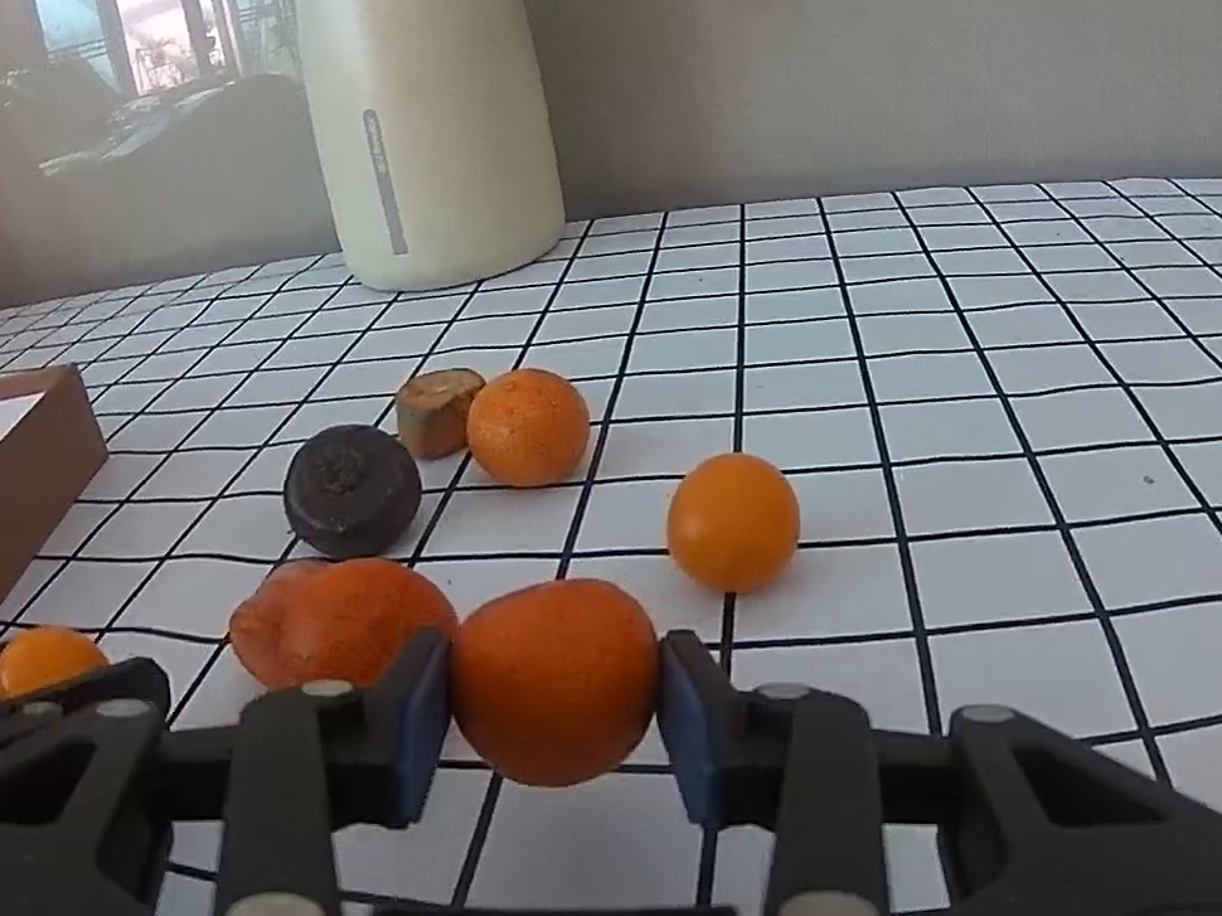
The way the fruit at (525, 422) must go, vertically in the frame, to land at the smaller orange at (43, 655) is down.
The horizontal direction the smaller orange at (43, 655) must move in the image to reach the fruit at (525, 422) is right.
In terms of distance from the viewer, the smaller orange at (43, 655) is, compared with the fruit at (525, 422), closer.
